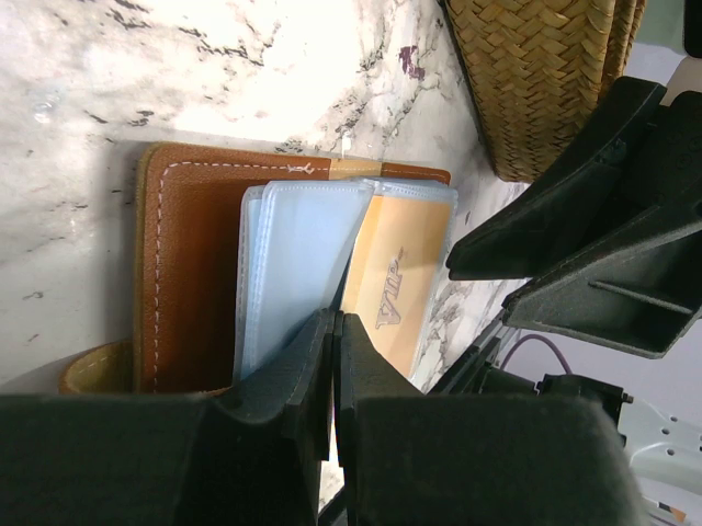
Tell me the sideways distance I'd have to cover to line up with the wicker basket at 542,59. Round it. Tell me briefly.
Maybe 9 centimeters right.
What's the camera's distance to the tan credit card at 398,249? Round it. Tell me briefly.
Maybe 16 centimeters.
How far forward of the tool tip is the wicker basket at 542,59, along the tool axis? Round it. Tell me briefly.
10 centimeters forward.
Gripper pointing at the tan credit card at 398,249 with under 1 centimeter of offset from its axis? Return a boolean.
False
